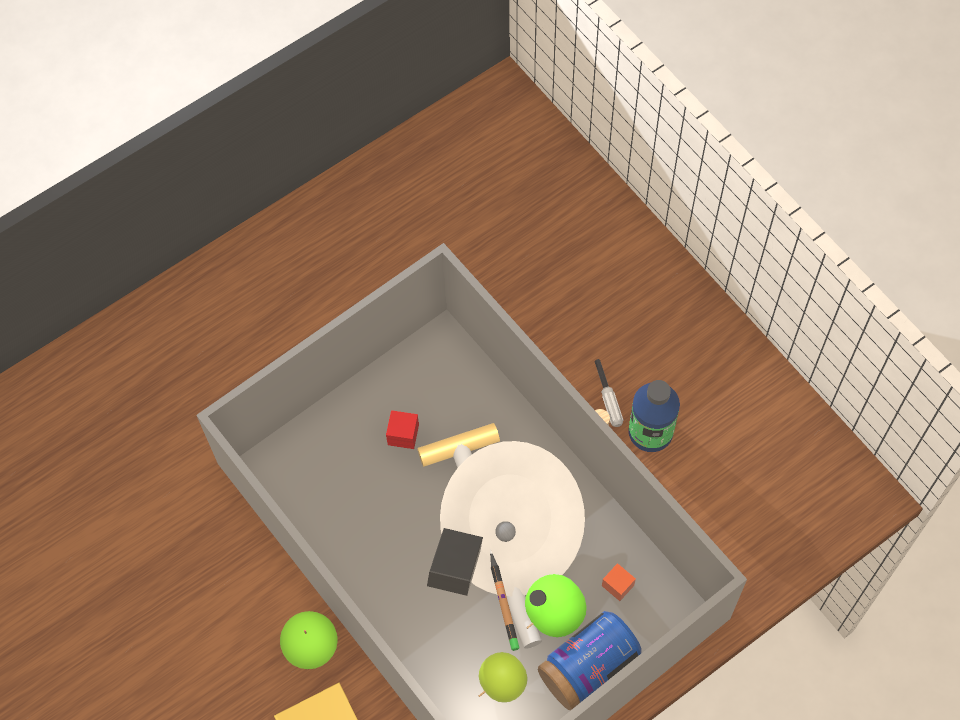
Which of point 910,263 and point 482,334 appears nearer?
point 482,334

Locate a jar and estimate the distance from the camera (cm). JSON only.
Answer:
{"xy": [589, 659], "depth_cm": 203.6}

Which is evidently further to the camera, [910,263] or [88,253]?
[910,263]

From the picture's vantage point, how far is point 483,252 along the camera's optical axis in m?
2.374

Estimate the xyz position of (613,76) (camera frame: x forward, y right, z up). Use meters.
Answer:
(2.242, 0.183, 0.389)

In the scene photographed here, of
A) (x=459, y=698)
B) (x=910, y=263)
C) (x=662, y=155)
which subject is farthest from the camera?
(x=910, y=263)

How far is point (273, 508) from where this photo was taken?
79.94 inches

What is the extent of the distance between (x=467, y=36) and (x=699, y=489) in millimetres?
747

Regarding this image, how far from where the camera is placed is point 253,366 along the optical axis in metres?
2.302

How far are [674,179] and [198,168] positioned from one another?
654 millimetres

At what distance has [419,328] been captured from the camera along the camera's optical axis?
2.319m

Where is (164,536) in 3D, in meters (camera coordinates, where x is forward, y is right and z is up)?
(2.197, -0.424, -0.237)

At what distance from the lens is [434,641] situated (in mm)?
2126

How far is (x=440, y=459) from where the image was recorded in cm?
221.7

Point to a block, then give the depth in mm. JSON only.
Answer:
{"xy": [455, 561], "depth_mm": 2036}

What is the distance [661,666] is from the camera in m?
2.050

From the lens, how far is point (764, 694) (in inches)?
106.64

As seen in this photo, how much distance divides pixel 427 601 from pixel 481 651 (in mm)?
98

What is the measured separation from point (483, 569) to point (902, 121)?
1.529m
